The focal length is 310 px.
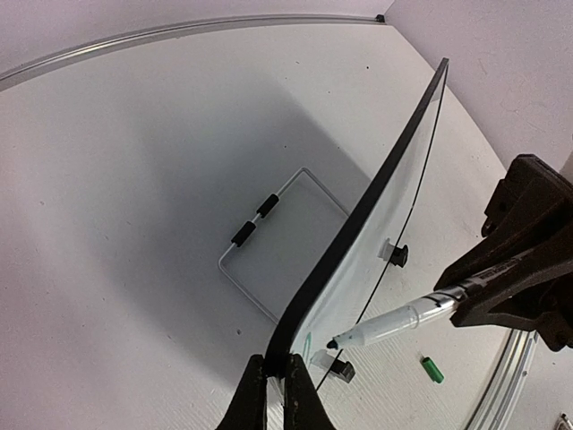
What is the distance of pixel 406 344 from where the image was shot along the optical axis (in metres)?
0.321

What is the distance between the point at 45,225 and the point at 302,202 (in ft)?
0.888

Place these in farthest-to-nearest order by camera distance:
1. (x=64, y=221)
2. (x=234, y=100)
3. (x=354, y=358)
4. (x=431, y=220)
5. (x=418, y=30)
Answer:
(x=418, y=30) > (x=431, y=220) > (x=234, y=100) > (x=354, y=358) > (x=64, y=221)

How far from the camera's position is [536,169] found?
0.396 ft

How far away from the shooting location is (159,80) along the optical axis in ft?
1.105

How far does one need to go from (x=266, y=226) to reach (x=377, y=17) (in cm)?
75.4

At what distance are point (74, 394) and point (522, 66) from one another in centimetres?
97.0

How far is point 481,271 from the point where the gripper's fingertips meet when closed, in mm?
86

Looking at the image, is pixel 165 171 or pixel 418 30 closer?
pixel 165 171

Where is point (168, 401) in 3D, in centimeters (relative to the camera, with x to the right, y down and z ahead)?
(-9.3, 16.2, 21.1)

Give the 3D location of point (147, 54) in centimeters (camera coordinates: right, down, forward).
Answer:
(-17.7, -20.8, 34.7)

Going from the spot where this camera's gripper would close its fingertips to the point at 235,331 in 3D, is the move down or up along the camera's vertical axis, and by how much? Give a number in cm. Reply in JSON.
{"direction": "down", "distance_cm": 5.8}

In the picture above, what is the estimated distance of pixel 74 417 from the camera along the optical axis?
0.172 meters

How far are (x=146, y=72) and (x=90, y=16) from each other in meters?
0.123

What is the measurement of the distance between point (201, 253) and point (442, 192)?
403 millimetres

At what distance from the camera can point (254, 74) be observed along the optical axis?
401mm

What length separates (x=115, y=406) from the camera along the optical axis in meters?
0.191

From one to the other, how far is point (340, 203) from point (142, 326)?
257 millimetres

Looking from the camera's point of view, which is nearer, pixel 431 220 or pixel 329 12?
pixel 431 220

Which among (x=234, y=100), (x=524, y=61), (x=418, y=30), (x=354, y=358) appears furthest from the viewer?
(x=418, y=30)

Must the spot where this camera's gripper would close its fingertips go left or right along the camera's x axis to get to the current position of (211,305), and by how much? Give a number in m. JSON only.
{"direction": "left", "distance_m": 0.061}

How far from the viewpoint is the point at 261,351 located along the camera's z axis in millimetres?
260

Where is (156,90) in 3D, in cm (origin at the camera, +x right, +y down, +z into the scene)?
(-14.8, -14.3, 32.9)

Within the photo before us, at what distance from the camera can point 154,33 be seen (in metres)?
0.373

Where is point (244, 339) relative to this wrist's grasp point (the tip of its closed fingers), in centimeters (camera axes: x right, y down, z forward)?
(-3.1, 6.6, 16.6)

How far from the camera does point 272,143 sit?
362 mm
